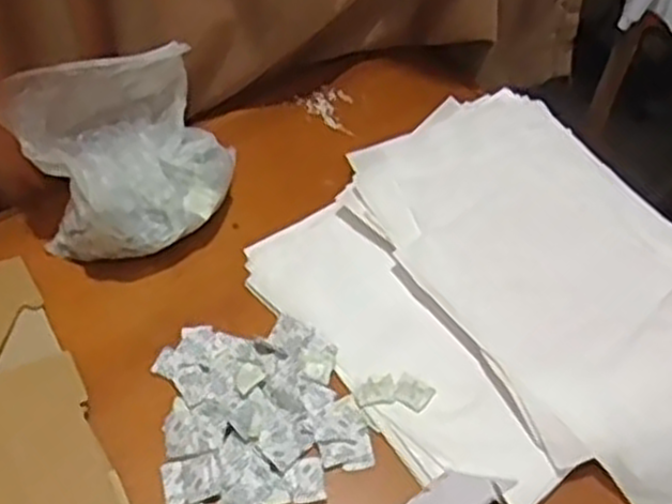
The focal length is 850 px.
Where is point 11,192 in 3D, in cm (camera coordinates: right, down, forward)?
(-35.2, -6.5, 91.1)

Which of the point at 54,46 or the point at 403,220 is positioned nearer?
the point at 54,46

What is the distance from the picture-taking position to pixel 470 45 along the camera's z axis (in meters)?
1.028

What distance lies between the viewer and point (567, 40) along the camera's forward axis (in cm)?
118.2

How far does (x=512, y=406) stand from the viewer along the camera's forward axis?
779mm

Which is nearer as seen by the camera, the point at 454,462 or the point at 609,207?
the point at 454,462

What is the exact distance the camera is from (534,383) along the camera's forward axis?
2.554 ft

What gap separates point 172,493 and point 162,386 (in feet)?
0.342

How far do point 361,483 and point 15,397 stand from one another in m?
0.320

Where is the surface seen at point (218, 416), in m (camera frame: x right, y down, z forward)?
(-0.105, 0.148, 0.764)

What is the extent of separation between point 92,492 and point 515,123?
60.6 cm

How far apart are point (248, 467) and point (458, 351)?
0.751 ft

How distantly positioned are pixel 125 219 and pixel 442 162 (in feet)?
1.139

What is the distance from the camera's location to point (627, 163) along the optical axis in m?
2.106

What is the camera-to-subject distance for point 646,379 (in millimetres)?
791

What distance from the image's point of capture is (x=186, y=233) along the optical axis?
0.873 meters

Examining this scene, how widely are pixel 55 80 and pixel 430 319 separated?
0.424 meters

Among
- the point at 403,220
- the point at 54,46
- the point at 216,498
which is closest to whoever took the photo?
the point at 216,498

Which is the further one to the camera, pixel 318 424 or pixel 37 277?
pixel 37 277

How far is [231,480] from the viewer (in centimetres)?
74.0

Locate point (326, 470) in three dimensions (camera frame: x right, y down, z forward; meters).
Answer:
(-0.008, 0.192, 0.753)

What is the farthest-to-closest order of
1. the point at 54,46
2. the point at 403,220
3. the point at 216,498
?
the point at 403,220, the point at 54,46, the point at 216,498

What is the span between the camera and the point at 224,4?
2.993 ft
